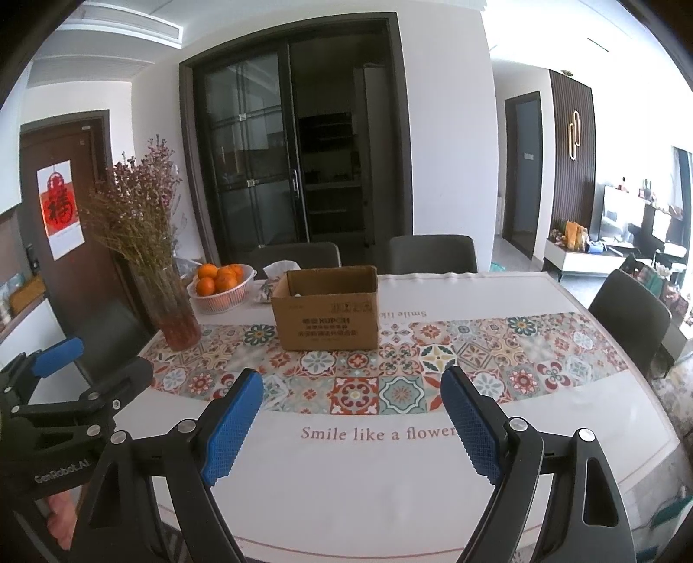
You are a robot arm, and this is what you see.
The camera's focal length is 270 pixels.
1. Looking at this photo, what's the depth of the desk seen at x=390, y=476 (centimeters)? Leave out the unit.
35.4
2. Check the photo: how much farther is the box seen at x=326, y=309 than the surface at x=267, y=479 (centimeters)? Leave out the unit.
21.5
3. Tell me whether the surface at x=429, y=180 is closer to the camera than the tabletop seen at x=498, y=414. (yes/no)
No.
